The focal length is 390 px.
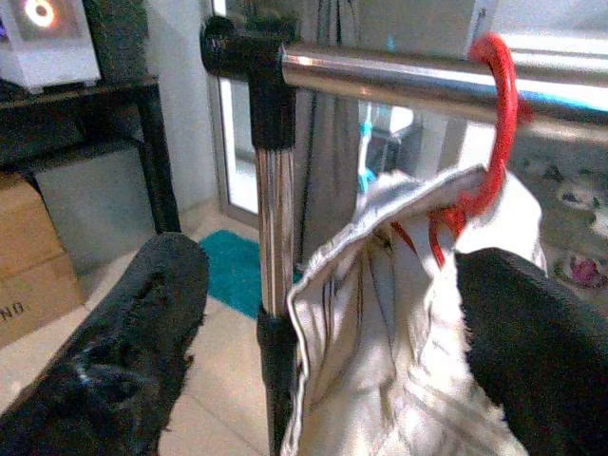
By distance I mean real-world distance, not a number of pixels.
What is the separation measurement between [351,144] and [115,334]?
3.265 feet

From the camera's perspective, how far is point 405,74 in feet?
0.520

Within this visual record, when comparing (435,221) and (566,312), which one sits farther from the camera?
(435,221)

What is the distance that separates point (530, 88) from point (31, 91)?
3.801 feet

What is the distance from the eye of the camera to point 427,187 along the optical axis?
0.587 feet

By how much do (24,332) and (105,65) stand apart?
795 millimetres

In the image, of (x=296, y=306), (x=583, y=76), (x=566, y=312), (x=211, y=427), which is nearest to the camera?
(x=566, y=312)

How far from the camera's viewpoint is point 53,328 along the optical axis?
44.95 inches

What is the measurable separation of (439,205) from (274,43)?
0.112m

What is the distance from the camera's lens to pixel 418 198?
18.2 cm

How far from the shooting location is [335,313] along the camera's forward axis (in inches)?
9.86

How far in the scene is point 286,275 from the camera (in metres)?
0.242

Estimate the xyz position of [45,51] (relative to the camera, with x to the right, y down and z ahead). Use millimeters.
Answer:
(-633, -427, 943)

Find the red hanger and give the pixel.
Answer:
[508, 123]

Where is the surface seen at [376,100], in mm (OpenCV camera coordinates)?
(34, -59, 180)

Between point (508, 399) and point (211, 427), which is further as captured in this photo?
point (211, 427)

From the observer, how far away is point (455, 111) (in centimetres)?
15.7

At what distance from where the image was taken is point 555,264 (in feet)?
2.300
